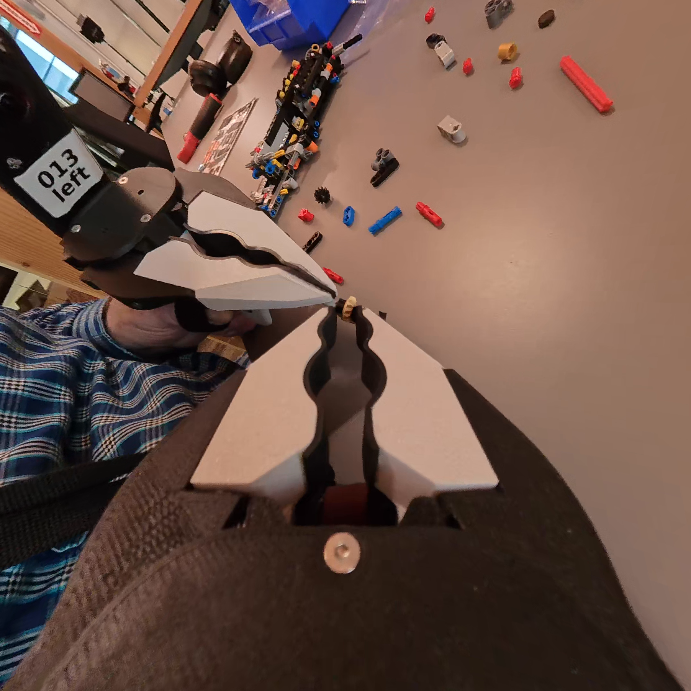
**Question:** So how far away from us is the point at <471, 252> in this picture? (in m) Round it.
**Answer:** 0.16

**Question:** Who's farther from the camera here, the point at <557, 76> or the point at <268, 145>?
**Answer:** point at <268, 145>

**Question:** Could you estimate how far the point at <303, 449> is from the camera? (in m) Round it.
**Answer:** 0.07

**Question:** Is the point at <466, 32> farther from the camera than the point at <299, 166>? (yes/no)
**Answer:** No.

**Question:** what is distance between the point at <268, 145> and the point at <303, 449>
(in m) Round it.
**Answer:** 0.34

